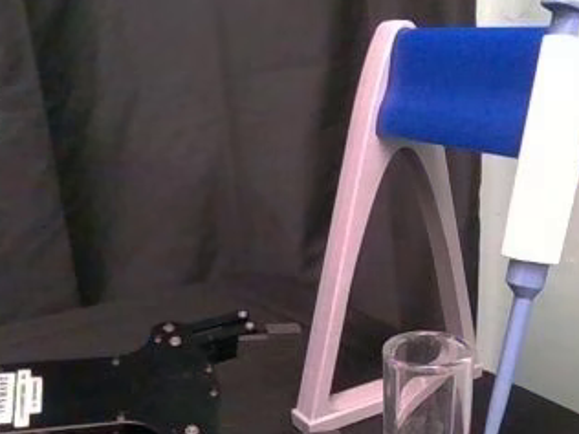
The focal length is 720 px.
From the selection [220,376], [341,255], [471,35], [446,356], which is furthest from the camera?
[220,376]

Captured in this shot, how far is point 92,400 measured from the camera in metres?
0.32

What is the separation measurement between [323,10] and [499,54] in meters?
0.44

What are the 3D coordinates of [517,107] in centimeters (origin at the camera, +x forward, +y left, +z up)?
(37.2, -11.9, 5.7)

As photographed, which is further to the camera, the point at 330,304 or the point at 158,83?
the point at 158,83

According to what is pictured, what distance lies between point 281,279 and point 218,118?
0.627 ft

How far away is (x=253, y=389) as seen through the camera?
22.45 inches

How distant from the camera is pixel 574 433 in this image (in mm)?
480

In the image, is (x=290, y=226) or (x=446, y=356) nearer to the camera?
(x=446, y=356)

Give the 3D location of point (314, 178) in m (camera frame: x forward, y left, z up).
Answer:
(0.844, -0.030, 0.044)

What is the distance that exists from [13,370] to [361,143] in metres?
0.26

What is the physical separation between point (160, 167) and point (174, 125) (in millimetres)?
47

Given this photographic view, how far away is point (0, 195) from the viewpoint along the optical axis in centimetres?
69.6

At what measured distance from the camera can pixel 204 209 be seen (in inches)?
32.13

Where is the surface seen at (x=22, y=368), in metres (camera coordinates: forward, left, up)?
(0.334, 0.120, -0.069)

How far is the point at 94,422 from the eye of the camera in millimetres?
313

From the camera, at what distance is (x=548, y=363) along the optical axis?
0.91 m

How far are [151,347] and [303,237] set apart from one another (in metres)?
0.51

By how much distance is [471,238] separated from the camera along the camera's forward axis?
3.068ft

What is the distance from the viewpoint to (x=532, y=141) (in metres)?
0.32

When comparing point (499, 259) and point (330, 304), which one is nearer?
point (330, 304)

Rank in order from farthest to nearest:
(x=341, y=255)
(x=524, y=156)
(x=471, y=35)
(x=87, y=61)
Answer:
(x=87, y=61) → (x=341, y=255) → (x=471, y=35) → (x=524, y=156)

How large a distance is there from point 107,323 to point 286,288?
0.640 ft
